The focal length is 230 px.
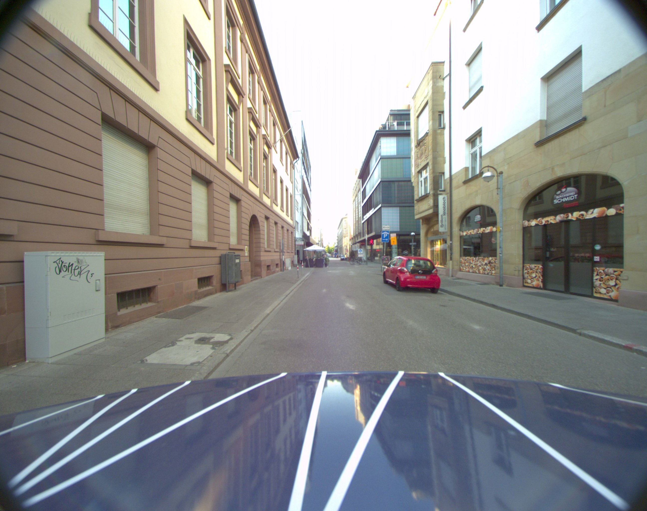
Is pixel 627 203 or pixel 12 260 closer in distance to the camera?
pixel 12 260

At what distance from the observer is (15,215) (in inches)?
118

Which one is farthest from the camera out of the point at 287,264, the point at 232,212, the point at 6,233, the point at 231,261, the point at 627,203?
the point at 287,264

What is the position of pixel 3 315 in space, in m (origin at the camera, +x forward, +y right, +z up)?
(2.85, -4.03, -0.71)

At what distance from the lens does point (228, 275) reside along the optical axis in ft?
27.8

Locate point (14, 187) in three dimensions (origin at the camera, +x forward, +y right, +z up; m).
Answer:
(2.99, -4.09, 0.93)

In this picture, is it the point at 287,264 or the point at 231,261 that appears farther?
the point at 287,264

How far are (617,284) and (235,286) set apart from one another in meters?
11.3

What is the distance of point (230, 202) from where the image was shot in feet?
33.3

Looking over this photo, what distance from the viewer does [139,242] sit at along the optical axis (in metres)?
5.10

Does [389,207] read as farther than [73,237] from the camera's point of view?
Yes

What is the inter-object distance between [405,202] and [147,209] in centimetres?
2834

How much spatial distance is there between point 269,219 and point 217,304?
9.85 meters

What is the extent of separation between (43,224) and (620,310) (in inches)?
460

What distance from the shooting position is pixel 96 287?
3657 mm

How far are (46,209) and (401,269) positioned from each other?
9278 mm

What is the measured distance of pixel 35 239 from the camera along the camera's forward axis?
321 cm

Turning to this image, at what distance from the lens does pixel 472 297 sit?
816 cm

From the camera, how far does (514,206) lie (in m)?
8.70

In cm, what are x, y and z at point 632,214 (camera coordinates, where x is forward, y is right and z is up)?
(533, 723, 102)

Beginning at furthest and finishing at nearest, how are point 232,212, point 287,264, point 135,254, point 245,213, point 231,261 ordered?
point 287,264, point 245,213, point 232,212, point 231,261, point 135,254

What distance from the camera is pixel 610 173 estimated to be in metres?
5.74

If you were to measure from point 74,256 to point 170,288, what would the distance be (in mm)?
2298
